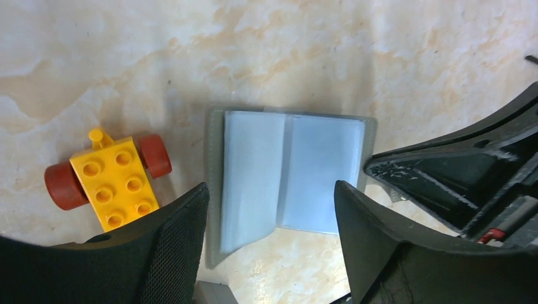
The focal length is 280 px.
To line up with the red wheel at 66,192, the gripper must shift left.
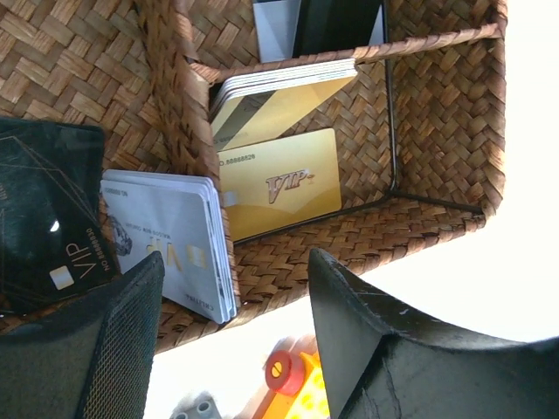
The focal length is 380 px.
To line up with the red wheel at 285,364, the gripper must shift right.
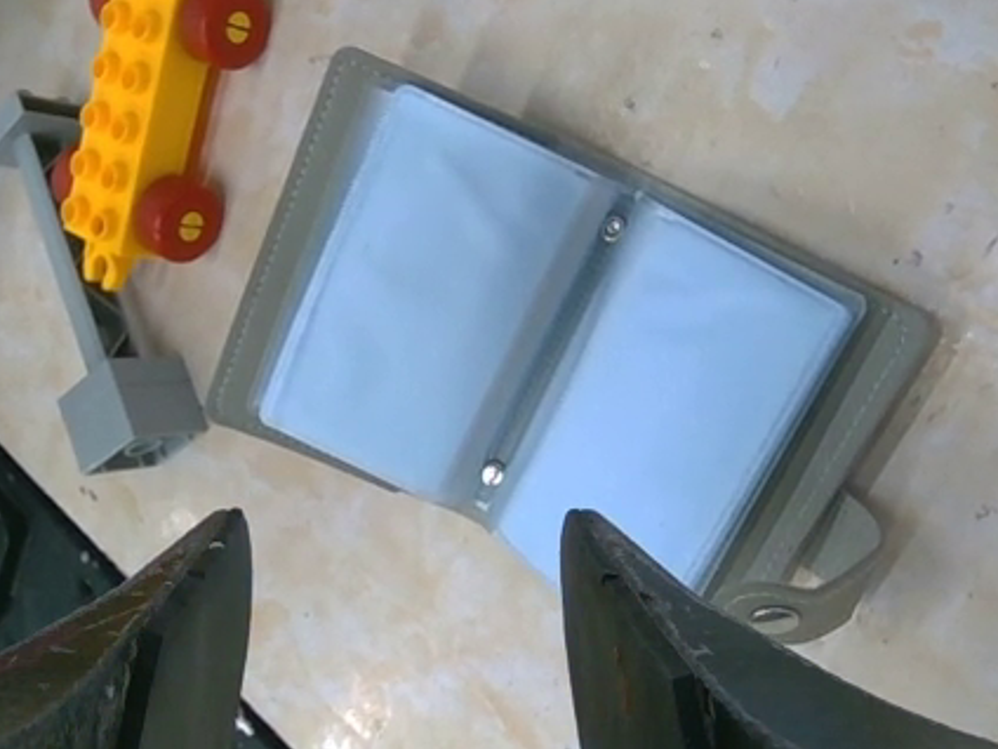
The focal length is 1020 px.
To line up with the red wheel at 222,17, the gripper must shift left.
